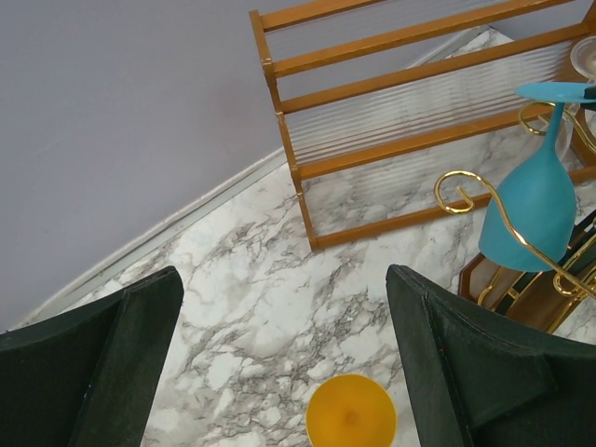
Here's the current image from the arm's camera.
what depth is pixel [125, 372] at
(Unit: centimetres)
I'd estimate 10.1 centimetres.
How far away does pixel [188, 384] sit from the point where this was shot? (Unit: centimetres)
It's about 53.3 centimetres away.
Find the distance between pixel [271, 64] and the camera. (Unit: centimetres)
About 37.5 centimetres from the camera.
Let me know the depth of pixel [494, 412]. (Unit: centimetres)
Maybe 6.9 centimetres.
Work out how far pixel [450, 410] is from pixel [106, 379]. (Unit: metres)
About 0.086 metres, straight-line.
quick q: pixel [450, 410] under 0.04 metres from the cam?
No
